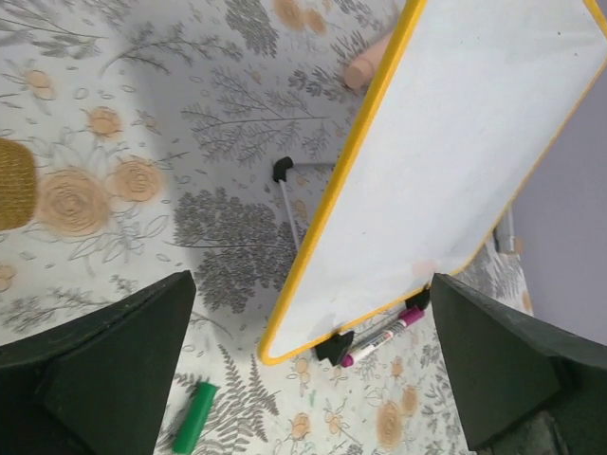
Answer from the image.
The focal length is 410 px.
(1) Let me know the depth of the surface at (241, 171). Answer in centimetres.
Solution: The surface at (241, 171) sits about 31.9 centimetres away.
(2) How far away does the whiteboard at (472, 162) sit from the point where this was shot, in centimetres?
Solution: About 30.4 centimetres from the camera.
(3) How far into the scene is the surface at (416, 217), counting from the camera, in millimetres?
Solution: It's 295 millimetres away.
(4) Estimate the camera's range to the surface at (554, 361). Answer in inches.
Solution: Roughly 2.8 inches from the viewpoint.
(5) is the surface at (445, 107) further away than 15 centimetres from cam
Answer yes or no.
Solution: yes
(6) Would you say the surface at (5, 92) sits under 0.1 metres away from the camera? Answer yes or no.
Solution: no
